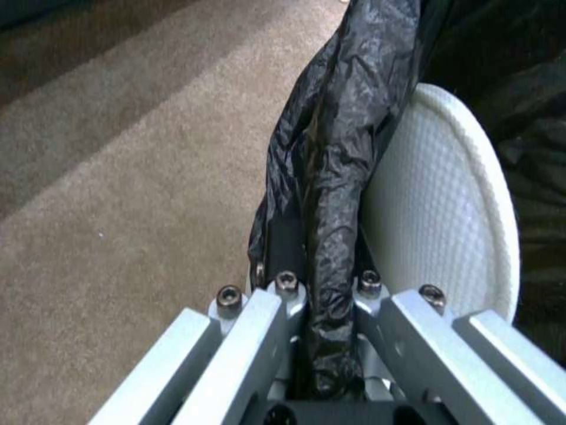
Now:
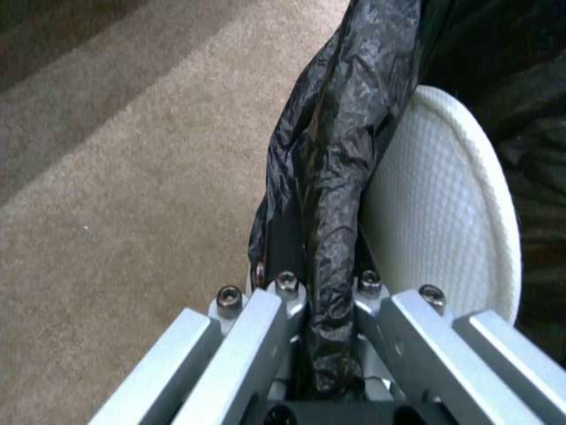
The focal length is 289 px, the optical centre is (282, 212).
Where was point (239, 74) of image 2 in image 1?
[247, 96]
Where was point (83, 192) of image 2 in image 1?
[98, 200]
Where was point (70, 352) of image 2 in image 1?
[84, 355]
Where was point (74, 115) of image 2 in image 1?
[90, 125]
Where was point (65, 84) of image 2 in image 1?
[81, 93]
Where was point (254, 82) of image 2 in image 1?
[261, 105]
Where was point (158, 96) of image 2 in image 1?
[171, 112]
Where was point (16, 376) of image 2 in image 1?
[32, 376]
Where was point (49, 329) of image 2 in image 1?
[64, 332]
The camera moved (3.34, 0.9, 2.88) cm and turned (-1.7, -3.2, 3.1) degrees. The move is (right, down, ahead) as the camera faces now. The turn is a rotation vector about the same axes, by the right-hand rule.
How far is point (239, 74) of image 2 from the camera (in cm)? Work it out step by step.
In image 1: (247, 96)
Lens distortion: small, but non-square pixels can throw off triangulation
Estimated depth ≈ 53.6 cm
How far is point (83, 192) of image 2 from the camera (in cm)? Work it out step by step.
In image 1: (98, 200)
Lens distortion: small
Corrected for the turn = (98, 200) rotated by (1.7, 3.2, -3.1) degrees = (119, 201)
Parallax in x = 119 - 83 = 36 px
Pixels from centre = 119 - 282 = -163 px
Depth = (focal length × move right - pixels from centre × move ahead) / parallax = (289 × 3.34 - (-163) × 2.88) / 36 = (965.26 - (-469.44)) / 36 = 1434.7 / 36 = 39.9 cm
